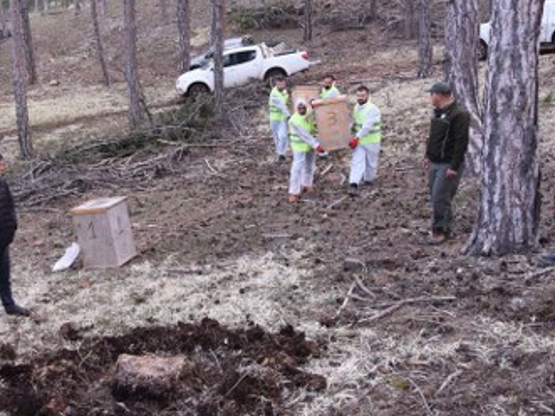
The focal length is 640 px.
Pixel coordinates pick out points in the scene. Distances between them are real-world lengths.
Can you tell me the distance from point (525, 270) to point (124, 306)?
412 cm

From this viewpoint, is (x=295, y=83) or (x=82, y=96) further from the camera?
(x=82, y=96)

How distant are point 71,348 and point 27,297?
6.18ft

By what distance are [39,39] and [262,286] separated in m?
33.0

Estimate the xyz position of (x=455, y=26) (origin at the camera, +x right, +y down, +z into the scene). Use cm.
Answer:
(259, -269, 986)

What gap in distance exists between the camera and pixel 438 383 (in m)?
4.85

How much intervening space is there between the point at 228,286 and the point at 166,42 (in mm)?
25363

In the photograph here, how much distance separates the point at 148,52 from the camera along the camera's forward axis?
2966 cm

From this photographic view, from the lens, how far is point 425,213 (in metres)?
9.23

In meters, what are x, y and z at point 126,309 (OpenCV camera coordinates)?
(-1.62, 1.09, 6.78)

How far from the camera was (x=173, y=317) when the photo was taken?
6462mm

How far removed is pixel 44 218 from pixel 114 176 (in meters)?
2.03

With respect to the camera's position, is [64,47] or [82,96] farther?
[64,47]

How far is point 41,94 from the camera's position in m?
25.3

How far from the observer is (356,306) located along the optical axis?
640cm

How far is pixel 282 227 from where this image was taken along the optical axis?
9.23 metres

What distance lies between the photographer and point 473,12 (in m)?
9.89

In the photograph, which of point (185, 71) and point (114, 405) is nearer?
point (114, 405)

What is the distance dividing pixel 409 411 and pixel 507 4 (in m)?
4.32

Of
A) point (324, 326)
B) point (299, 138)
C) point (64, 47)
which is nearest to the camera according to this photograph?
point (324, 326)

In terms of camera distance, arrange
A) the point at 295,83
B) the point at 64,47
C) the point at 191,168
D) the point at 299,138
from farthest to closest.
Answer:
the point at 64,47 > the point at 295,83 > the point at 191,168 > the point at 299,138

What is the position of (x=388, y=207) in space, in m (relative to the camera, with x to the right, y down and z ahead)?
(1.59, -0.02, 9.74)

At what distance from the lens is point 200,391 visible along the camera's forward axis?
4956 mm
